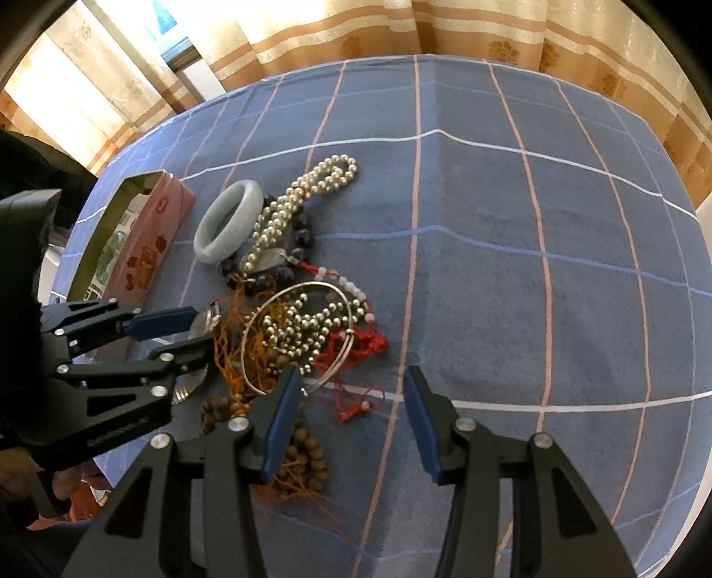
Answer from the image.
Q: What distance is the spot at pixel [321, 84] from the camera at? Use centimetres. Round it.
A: around 24 centimetres
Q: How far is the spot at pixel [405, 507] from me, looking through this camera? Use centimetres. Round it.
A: around 11 centimetres
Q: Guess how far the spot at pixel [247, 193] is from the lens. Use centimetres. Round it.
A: around 17 centimetres
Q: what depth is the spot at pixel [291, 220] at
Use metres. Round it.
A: around 0.18 metres
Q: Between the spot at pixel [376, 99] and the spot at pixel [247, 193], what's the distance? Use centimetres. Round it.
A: around 16 centimetres
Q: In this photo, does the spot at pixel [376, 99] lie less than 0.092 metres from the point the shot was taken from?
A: no
